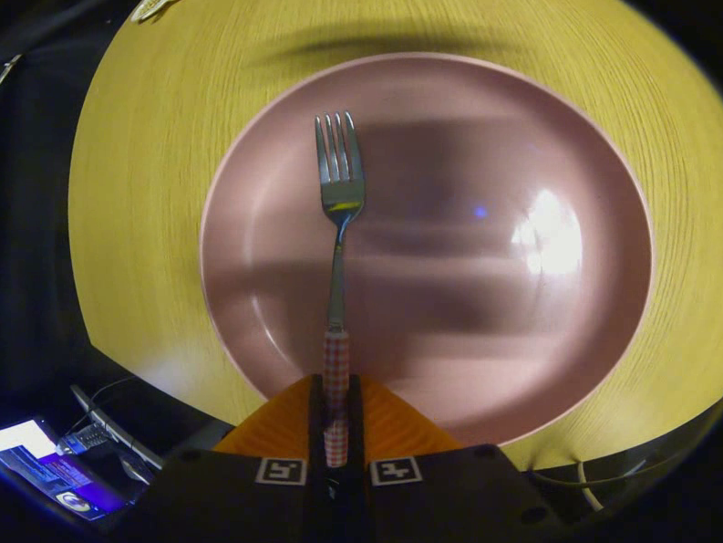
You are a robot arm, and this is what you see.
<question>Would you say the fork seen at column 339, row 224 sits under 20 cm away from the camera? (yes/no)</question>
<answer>yes</answer>
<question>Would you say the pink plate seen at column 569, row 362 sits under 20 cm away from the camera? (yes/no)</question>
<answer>yes</answer>
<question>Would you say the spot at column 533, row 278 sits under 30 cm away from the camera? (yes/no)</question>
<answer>yes</answer>
